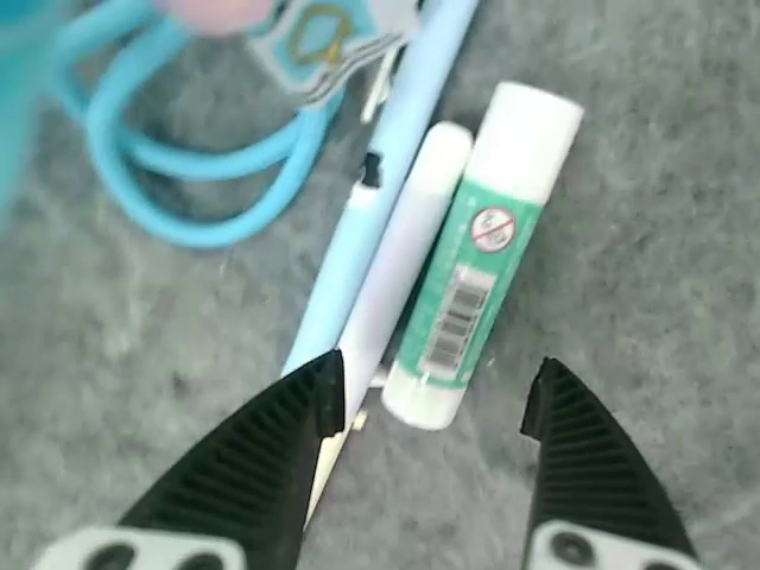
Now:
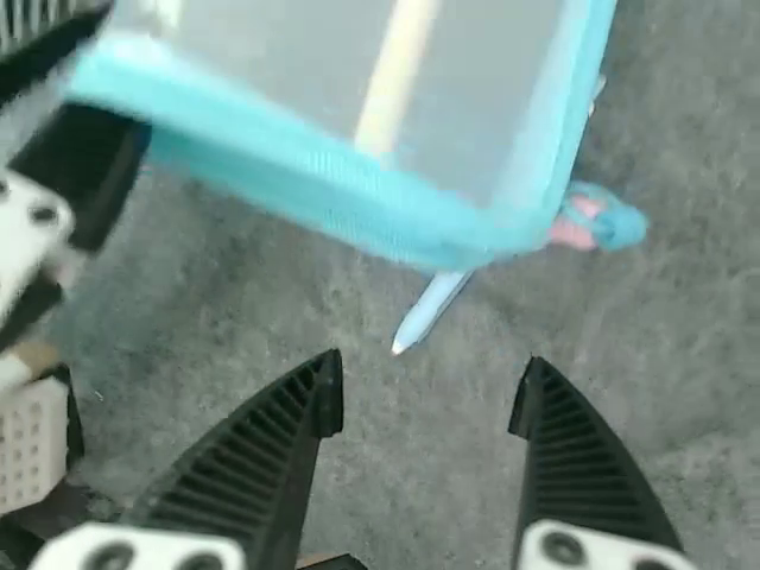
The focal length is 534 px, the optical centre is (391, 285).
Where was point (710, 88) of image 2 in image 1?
out of view
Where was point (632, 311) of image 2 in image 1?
[628, 271]
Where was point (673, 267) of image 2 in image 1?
[687, 177]
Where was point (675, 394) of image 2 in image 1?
[734, 390]
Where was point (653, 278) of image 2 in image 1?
[653, 205]
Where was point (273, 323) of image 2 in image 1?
[54, 419]
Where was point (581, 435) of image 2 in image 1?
on the gripper
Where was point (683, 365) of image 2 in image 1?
[739, 339]
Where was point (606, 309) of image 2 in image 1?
[580, 278]
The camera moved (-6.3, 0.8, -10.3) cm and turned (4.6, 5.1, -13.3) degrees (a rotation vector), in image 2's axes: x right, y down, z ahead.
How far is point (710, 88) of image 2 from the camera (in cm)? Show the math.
Match in image 1: out of view, so can't triangulate
Estimated depth ≈ 22.1 cm
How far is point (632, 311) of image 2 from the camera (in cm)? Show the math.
Match in image 1: (628, 271)
Lens distortion: small
Corrected for the turn = (628, 271) rotated by (-4.6, -5.1, 13.3) degrees = (567, 361)
Parallax in x = 567 - 632 = -65 px
Pixels from centre = 567 - 391 = 176 px
Depth = (focal length · move right - pixels from centre · move ahead) / parallax = (534 · (-6.3) - 176 · (-10.3)) / (-65) = (-3364.2 - (-1812.8)) / (-65) = -1551.4 / (-65) = 23.9 cm
